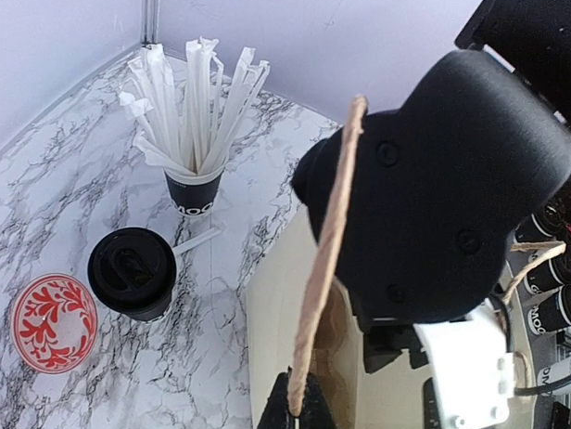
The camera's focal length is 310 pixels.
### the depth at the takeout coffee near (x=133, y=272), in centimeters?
The depth is 26.1 cm.

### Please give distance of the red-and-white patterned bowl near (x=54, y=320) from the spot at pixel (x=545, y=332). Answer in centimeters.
That's roughly 86.6 cm.

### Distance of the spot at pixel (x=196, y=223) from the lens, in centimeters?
44.2 cm.

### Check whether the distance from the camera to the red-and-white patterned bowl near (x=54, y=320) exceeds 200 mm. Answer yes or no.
Yes

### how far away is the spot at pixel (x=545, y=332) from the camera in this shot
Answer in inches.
Roughly 18.6 in from the viewpoint.

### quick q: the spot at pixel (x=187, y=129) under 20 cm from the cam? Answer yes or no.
No

